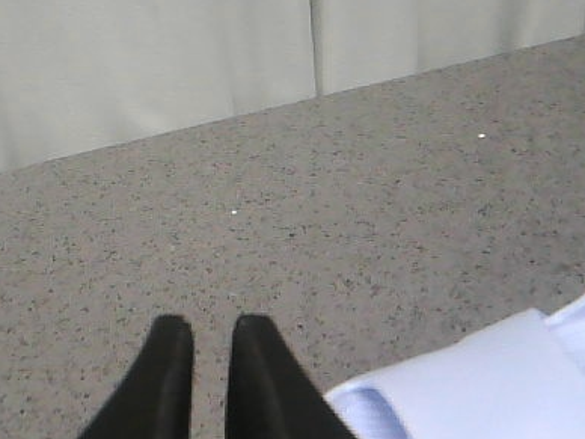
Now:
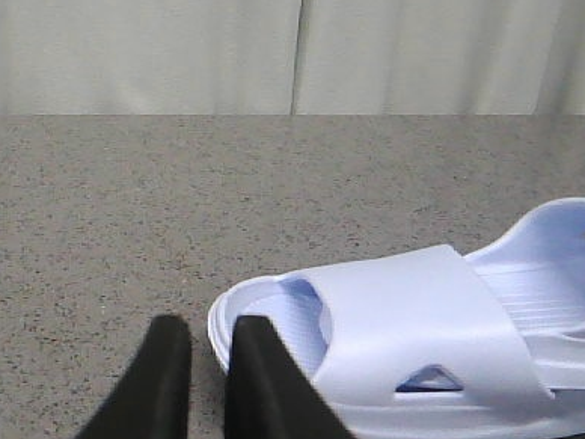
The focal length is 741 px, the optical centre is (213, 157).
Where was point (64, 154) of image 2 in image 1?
[86, 213]
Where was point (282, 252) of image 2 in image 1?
[344, 307]
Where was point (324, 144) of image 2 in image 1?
[362, 132]
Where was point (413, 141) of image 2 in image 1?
[458, 105]
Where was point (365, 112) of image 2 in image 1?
[398, 74]
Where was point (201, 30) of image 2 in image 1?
[204, 33]
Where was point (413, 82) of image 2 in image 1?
[447, 30]
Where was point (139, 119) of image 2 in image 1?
[157, 143]
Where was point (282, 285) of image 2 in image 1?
[360, 400]
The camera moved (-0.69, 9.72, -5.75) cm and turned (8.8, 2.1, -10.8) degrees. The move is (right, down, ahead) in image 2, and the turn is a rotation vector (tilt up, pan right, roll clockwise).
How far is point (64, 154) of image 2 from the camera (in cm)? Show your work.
In image 1: (86, 213)
Lens distortion: small
Corrected for the turn = (86, 213) rotated by (-8.8, -2.1, 10.8) degrees = (36, 301)
Shift in y = 301 - 154 = 147 px
Pixels from centre = 301 - 157 = 144 px
Depth = (focal length × move down - pixels from centre × move ahead) / shift = (741 × 9.72 - 144 × (-5.75)) / 147 = (7202.52 - (-828)) / 147 = 8030.52 / 147 = 54.6 cm
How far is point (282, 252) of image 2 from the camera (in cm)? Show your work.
In image 1: (344, 307)
Lens distortion: small
Corrected for the turn = (344, 307) rotated by (-8.8, -2.1, 10.8) degrees = (279, 449)
Shift in y = 449 - 252 = 197 px
Pixels from centre = 449 - 157 = 292 px
Depth = (focal length × move down - pixels from centre × move ahead) / shift = (741 × 9.72 - 292 × (-5.75)) / 197 = (7202.52 - (-1679)) / 197 = 8881.52 / 197 = 45.1 cm
